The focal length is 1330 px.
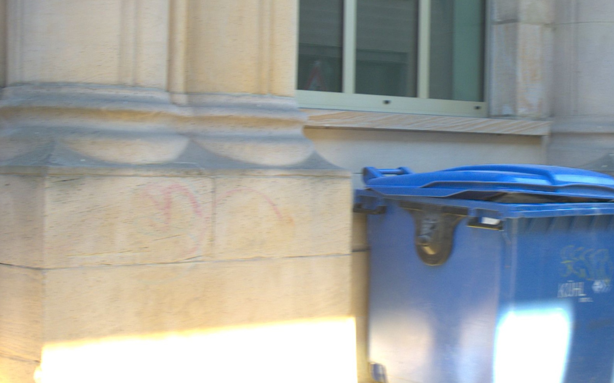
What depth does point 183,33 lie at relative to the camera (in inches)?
223

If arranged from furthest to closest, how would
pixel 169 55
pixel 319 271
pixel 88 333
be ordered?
pixel 319 271
pixel 169 55
pixel 88 333

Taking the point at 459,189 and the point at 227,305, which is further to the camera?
the point at 459,189

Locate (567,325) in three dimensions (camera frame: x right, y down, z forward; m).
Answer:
(1.20, 0.62, 6.11)

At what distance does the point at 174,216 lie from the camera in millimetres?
5289

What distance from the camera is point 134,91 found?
17.4 ft

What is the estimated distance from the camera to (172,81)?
18.3 feet

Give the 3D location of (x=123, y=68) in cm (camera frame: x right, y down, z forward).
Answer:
(-72, -48, 526)

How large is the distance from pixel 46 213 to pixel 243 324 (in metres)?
1.04

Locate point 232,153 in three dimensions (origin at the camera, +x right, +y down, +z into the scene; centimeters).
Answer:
(-31, -16, 561)

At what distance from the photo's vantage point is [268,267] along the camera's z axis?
563 centimetres

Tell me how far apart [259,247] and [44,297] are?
1021mm

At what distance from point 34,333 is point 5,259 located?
0.38m

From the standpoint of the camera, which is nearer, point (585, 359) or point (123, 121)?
point (123, 121)

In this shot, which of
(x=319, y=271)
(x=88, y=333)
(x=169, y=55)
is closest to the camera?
(x=88, y=333)

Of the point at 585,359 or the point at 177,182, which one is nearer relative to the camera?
the point at 177,182

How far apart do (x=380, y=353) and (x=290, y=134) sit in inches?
54.6

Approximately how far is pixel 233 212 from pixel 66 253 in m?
0.82

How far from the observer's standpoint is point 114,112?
5.26 meters

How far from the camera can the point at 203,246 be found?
5431mm

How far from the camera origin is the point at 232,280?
218 inches

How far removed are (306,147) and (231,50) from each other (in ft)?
1.82

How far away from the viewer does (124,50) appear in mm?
5244
